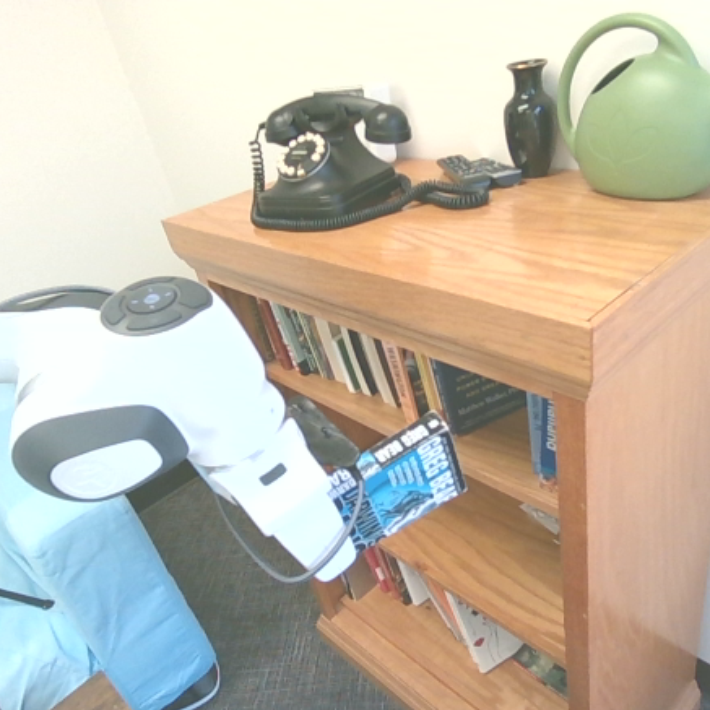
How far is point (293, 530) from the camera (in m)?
0.50
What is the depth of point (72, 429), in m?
0.41
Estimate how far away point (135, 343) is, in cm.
41.2
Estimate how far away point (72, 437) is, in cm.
41.4
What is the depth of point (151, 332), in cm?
40.9
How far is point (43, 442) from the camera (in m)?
0.41
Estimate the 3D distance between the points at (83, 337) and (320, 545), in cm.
23.6
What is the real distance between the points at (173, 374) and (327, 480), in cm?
14.0
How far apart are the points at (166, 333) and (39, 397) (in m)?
0.10
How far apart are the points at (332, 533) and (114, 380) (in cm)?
19.8
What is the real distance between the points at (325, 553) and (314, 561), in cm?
1.1
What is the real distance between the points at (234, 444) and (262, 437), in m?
0.02
